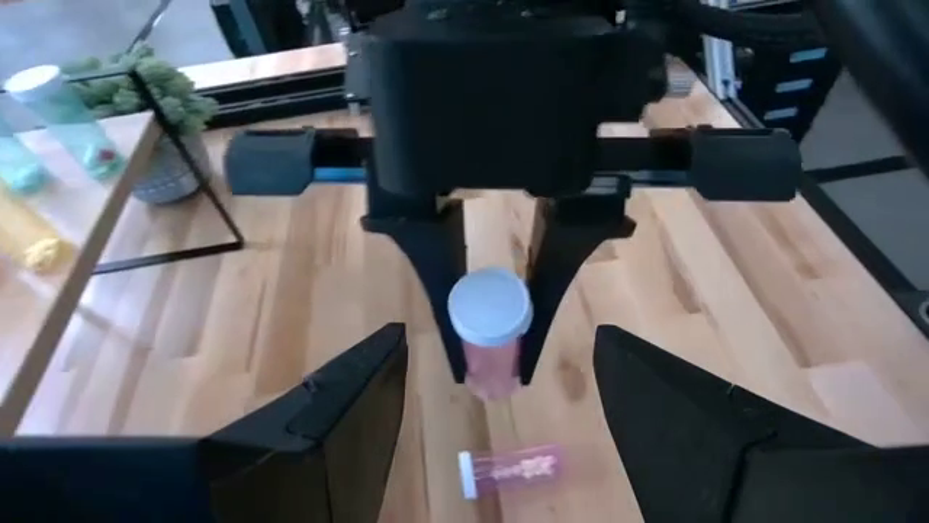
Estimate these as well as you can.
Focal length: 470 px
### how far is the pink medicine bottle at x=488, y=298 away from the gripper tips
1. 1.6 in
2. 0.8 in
1

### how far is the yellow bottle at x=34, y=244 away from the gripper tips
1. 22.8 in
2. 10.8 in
2

